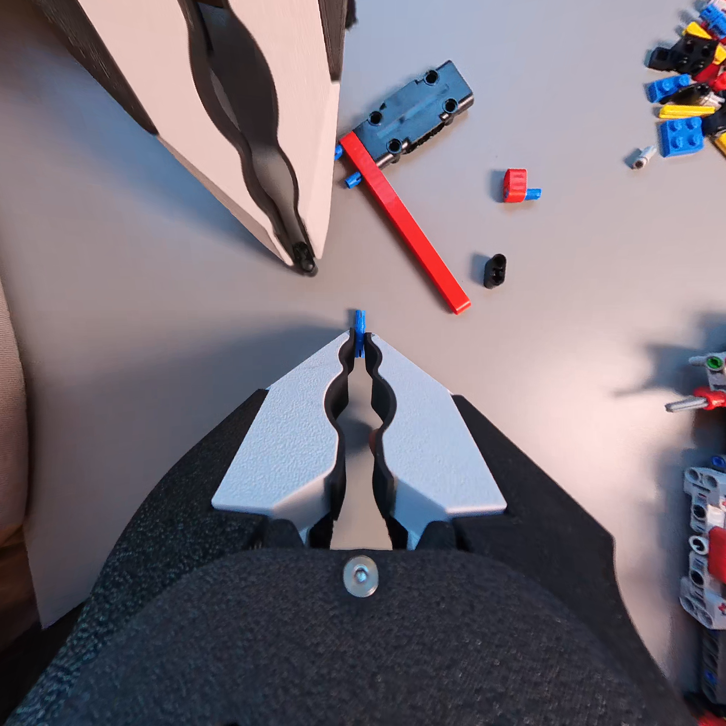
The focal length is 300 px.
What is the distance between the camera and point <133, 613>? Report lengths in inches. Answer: 1.9
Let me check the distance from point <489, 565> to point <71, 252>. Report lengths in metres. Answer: 0.221
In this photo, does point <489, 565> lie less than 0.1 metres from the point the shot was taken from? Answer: yes
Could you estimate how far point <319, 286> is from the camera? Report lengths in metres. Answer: 0.156
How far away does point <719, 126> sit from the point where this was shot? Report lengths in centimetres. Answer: 14.4
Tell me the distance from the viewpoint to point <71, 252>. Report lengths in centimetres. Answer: 15.7
